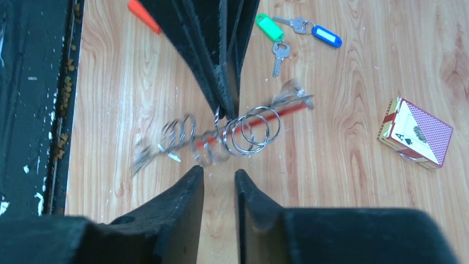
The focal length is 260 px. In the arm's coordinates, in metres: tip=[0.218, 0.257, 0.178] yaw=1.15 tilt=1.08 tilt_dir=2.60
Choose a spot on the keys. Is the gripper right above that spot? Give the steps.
Keys: pixel (269, 27)
Where the gripper would land: (195, 183)
Offset right in the image ≈ 0.096 m
Offset up in the image ≈ 0.213 m
Image right, in the arm's axes = (cos(yaw), sin(yaw)) = (cos(1.15), sin(1.15)) = (0.408, 0.913)
Image up, in the arm's axes = (-sin(yaw), cos(yaw)) = (-0.913, 0.408)
Move = offset right × image right + offset up × image up = 0.096 × (0.408, 0.913) + 0.213 × (-0.913, 0.408) = (-0.155, 0.175) m
Target = tip + move = (0.218, 0.257) + (-0.155, 0.175) = (0.063, 0.432) m
Length of the move = √((-0.155)² + 0.175²) = 0.234 m
Lined up (within 0.02 m)? 0.234 ≥ 0.02, so no
